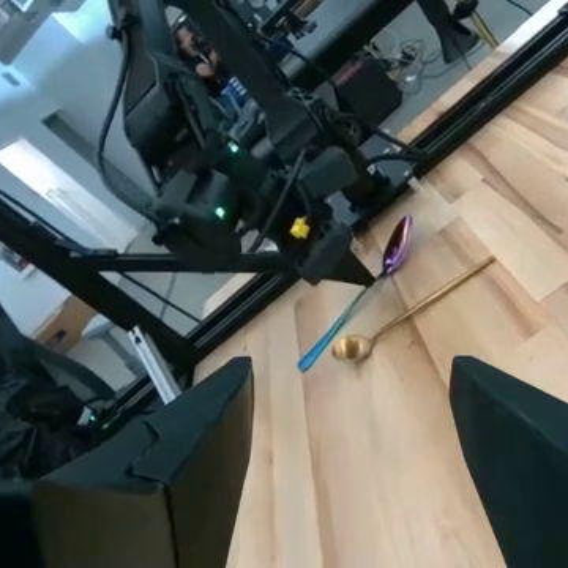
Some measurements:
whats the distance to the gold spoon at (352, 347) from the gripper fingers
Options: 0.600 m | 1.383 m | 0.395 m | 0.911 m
0.395 m
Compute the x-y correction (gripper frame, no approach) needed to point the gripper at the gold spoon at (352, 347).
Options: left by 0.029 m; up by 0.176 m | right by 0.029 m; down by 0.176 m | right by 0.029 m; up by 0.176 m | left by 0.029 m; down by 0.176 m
right by 0.029 m; down by 0.176 m
